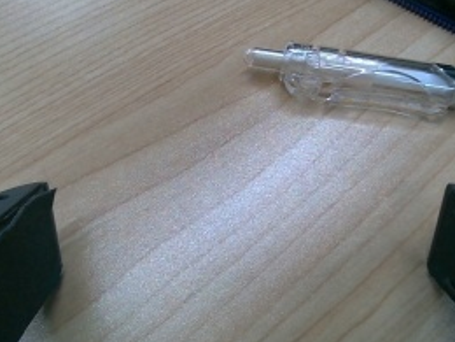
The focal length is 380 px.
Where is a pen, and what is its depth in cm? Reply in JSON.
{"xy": [329, 76], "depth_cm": 11.2}
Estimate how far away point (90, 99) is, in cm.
11.7
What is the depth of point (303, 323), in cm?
9.2
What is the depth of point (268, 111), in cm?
11.6
